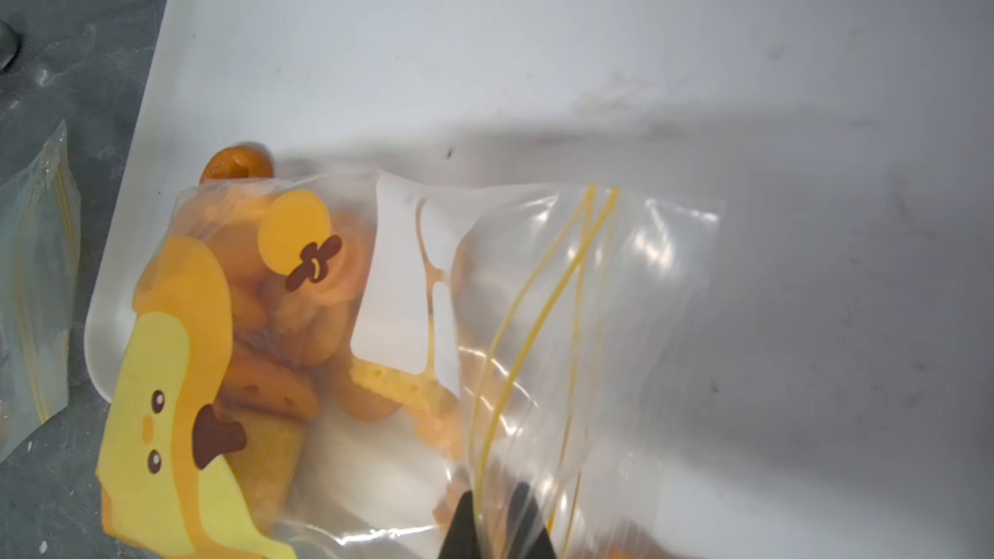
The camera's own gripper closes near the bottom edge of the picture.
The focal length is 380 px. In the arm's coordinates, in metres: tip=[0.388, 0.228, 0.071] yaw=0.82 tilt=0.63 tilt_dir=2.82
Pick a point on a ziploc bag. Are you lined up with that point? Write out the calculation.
Ziploc bag: at (38, 276)
Where the gripper would land, going straight down: (535, 456)
Error right in the image ≈ -0.334 m
Error up in the image ≈ 0.081 m
Image right, in the arm's axes = (cos(yaw), sin(yaw)) = (cos(0.82), sin(0.82)) = (0.682, 0.731)
Image up, in the arm's axes = (-sin(yaw), cos(yaw)) = (-0.731, 0.682)
Move = error right × image right + error up × image up = -0.334 × (0.682, 0.731) + 0.081 × (-0.731, 0.682) = (-0.287, -0.189) m
Target = tip + move = (0.388, 0.228) + (-0.287, -0.189) = (0.101, 0.039) m
Length of the move = √((-0.287)² + (-0.189)²) = 0.344 m
Lined up (within 0.02 m)? 0.344 ≥ 0.02, so no
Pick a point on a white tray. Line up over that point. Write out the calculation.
White tray: at (836, 100)
Where the gripper would land, going straight down: (535, 456)
Error right in the image ≈ 0.102 m
Error up in the image ≈ 0.114 m
Image right, in the arm's axes = (cos(yaw), sin(yaw)) = (cos(0.82), sin(0.82)) = (0.682, 0.731)
Image up, in the arm's axes = (-sin(yaw), cos(yaw)) = (-0.731, 0.682)
Move = error right × image right + error up × image up = 0.102 × (0.682, 0.731) + 0.114 × (-0.731, 0.682) = (-0.014, 0.152) m
Target = tip + move = (0.388, 0.228) + (-0.014, 0.152) = (0.374, 0.380) m
Length of the move = √((-0.014)² + 0.152²) = 0.153 m
Lined up already (within 0.02 m)? 0.153 ≥ 0.02, so no
